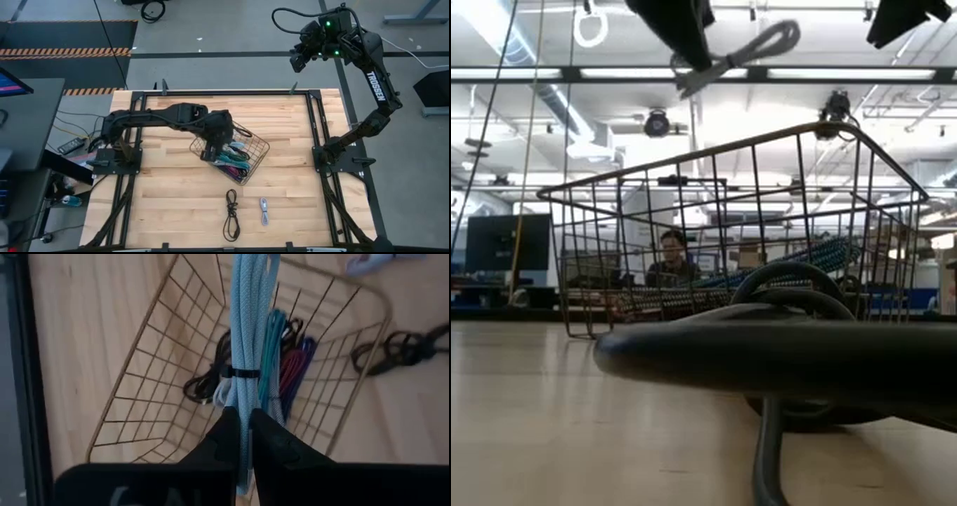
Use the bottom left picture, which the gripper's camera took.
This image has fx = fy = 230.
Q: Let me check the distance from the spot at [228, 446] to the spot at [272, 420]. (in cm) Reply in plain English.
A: In the real scene, the spot at [228, 446] and the spot at [272, 420] are separated by 2.8 cm, point to point.
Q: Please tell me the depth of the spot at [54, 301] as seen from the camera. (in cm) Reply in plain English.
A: The range from the camera to the spot at [54, 301] is 41.0 cm.
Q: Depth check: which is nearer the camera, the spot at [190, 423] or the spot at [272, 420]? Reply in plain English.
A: Between the spot at [190, 423] and the spot at [272, 420], the lens is nearest to the spot at [272, 420].
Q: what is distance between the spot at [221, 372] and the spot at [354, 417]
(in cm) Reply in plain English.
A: A straight line from the spot at [221, 372] to the spot at [354, 417] would be 19.8 cm long.
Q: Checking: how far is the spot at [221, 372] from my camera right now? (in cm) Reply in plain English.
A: The spot at [221, 372] lies at roughly 33.7 cm from the camera.
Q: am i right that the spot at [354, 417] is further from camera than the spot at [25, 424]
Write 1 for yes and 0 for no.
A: 0
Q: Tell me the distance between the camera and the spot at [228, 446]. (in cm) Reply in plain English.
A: The camera's distance to the spot at [228, 446] comes out to 6.9 cm.
